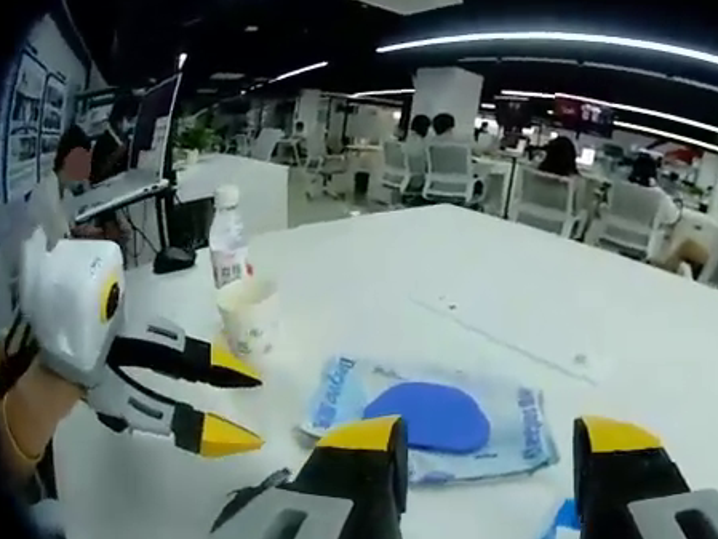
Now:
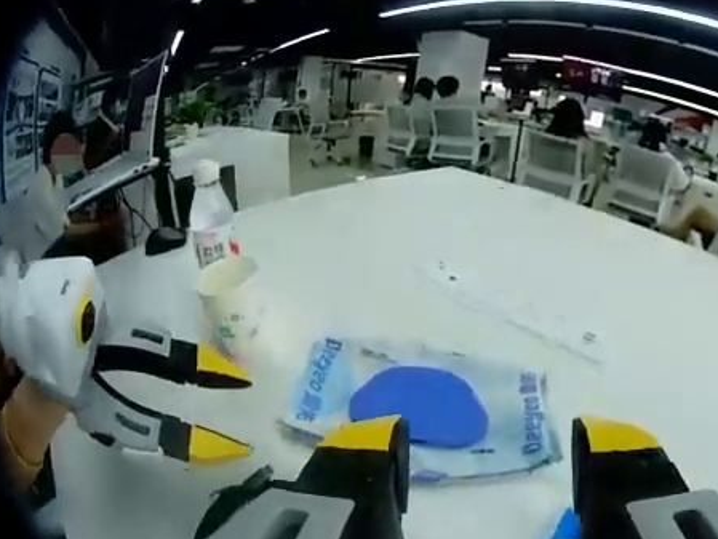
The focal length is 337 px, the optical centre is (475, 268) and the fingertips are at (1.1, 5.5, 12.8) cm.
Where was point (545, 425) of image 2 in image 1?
[543, 432]
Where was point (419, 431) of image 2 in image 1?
[425, 437]
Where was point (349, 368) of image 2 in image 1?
[361, 383]
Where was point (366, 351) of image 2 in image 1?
[378, 369]
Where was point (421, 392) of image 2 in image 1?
[428, 404]
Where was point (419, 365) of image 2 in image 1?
[426, 381]
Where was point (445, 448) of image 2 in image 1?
[451, 453]
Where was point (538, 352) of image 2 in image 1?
[533, 371]
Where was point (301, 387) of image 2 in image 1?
[317, 399]
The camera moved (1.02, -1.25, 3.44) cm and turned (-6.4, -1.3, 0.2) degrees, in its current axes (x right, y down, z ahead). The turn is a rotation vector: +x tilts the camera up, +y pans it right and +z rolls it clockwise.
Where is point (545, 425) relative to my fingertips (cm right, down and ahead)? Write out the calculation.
Same point in image 1: (543, 432)
Lens distortion: too large to triangulate
Depth by eye ≈ 24.0 cm
Right of the camera ≈ 5.5 cm
Down from the camera ≈ 12.4 cm
From the fingertips = (right, down, depth) - fingertips = (5.5, 12.4, 24.0) - (1.1, 5.5, 12.8) = (4.4, 6.9, 11.2) cm
Between the fingers? no
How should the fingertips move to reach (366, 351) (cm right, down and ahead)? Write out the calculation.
Same point in image 1: (378, 369)
Lens distortion: too large to triangulate
Depth by eye ≈ 29.6 cm
Right of the camera ≈ -10.1 cm
Down from the camera ≈ 7.7 cm
From the fingertips = (right, down, depth) - fingertips = (-10.1, 7.7, 29.6) - (1.1, 5.5, 12.8) = (-11.2, 2.2, 16.8) cm
Between the fingers? no
